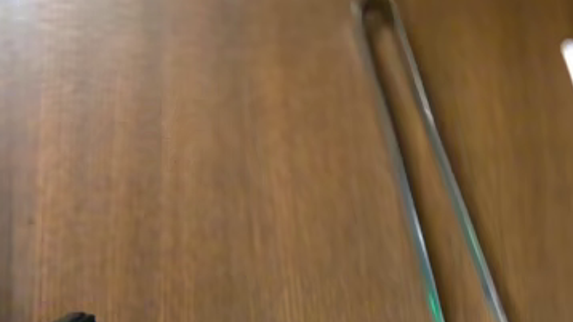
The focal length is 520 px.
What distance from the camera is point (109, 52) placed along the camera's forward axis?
0.260 m

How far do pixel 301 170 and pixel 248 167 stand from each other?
2.6 centimetres

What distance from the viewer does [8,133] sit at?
254mm

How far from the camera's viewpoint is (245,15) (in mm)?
266

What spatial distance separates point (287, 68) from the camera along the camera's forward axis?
0.265 meters

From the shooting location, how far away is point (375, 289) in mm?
255

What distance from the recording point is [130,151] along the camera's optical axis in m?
0.256

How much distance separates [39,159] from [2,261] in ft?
0.157

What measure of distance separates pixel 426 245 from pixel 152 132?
14.6cm

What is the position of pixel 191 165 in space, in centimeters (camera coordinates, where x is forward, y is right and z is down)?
(25.7, -4.5, 0.2)

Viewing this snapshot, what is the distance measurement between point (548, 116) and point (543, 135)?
1.1 centimetres

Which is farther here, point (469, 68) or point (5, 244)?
point (469, 68)

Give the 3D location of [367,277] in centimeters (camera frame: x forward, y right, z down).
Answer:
(25.6, 4.1, 5.8)

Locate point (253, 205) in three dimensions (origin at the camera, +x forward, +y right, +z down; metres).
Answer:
(0.257, -0.015, 0.022)

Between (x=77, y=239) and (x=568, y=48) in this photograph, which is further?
(x=568, y=48)

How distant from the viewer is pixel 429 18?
0.893 feet

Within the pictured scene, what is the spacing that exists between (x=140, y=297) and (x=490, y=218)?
0.581ft

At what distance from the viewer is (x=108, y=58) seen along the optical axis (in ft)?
0.853

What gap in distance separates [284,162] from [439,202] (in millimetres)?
82

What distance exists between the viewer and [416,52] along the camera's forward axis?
0.885 ft
